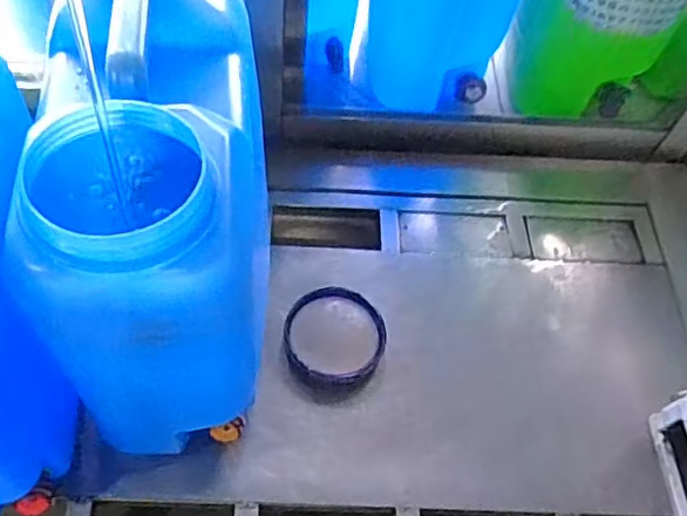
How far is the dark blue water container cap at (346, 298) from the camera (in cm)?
81.8
